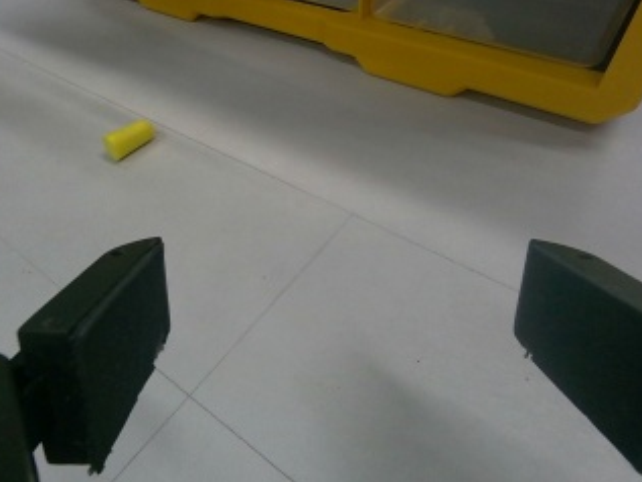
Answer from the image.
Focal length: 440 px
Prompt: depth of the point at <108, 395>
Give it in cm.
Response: ~6.8cm.

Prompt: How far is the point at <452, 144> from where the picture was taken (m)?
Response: ~0.207m.

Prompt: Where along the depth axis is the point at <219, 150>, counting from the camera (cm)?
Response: ~20.7cm.

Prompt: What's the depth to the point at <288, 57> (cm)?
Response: ~26.2cm.

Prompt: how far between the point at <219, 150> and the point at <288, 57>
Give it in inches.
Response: ~3.6in.

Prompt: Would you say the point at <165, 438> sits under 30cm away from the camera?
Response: Yes.

